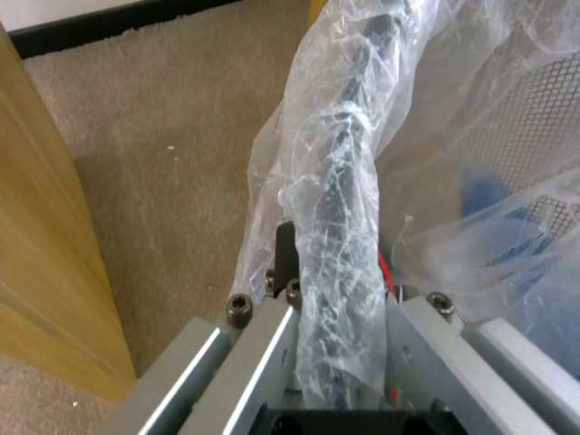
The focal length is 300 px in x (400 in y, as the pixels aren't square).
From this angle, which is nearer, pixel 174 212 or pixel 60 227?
pixel 60 227

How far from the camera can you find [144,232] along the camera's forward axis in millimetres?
544

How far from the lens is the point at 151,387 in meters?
0.068

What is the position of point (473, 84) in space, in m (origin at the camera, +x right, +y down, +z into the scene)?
(0.125, -0.069, 0.200)

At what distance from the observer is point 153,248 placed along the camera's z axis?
0.536 meters

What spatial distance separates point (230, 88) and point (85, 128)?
0.320 m

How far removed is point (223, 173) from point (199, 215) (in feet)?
0.300

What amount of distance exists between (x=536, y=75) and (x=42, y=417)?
634mm

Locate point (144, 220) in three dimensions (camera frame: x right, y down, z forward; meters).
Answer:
(-0.271, 0.003, 0.553)

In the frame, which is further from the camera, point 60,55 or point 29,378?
point 60,55

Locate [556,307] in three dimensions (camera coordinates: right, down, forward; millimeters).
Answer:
(179, 45, 197)

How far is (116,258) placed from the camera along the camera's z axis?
517mm

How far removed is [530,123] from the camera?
7.68 inches

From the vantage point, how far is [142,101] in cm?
67.0

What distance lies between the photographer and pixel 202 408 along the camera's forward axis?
0.063m

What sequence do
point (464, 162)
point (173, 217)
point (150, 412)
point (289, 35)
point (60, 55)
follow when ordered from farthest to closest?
point (289, 35) → point (60, 55) → point (173, 217) → point (464, 162) → point (150, 412)

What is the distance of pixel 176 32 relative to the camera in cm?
78.8

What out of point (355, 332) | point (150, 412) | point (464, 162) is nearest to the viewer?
point (150, 412)

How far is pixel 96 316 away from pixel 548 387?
425 millimetres

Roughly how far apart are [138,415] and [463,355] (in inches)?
2.94

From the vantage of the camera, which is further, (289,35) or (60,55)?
(289,35)

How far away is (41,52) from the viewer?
0.675 m

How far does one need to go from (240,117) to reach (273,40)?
25.4 cm
